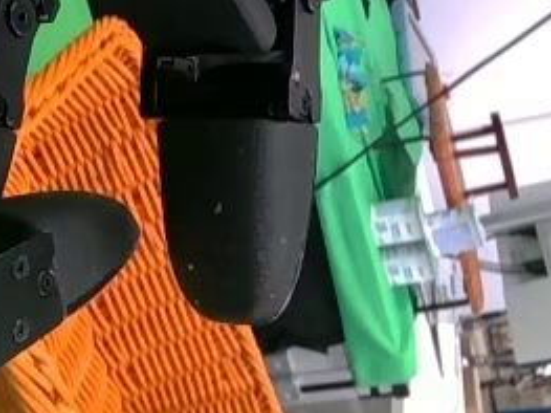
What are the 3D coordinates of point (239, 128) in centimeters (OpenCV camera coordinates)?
(-0.5, -1.2, 12.2)

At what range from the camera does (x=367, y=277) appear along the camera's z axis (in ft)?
3.193

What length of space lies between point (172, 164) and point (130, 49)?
279 mm

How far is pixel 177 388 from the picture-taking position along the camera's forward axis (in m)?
0.485

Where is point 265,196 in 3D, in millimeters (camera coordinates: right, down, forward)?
(-2, -2, 128)

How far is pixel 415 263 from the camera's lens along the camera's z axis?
1003 mm

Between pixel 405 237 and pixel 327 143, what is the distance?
0.166m

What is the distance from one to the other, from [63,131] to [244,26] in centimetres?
30.9

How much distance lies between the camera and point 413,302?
1.107 metres

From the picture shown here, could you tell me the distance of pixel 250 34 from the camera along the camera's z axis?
11.9 centimetres

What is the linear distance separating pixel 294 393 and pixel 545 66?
1296 mm

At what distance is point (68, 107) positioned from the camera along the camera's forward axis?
1.316 feet

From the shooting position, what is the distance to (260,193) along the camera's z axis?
0.127 metres

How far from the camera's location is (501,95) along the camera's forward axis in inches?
81.98

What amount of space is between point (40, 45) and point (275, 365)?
66.5 cm

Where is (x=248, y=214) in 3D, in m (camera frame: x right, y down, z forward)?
(-0.004, 0.001, 0.128)

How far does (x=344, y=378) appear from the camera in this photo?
1035 millimetres
